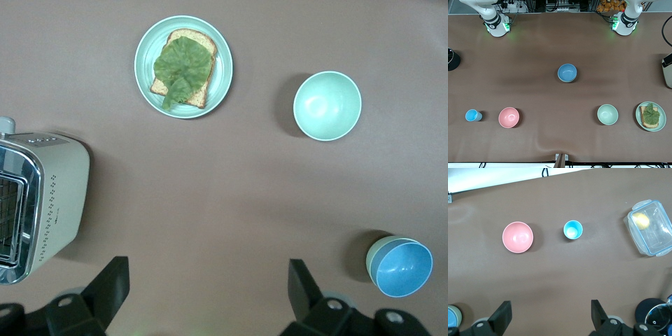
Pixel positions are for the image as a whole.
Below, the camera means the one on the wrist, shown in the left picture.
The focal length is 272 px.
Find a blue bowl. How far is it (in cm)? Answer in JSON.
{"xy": [402, 266], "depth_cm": 62.6}
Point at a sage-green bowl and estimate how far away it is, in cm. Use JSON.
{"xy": [371, 256], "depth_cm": 60.0}
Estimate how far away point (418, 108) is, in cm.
58.6
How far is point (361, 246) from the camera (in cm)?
64.3
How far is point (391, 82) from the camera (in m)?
0.576
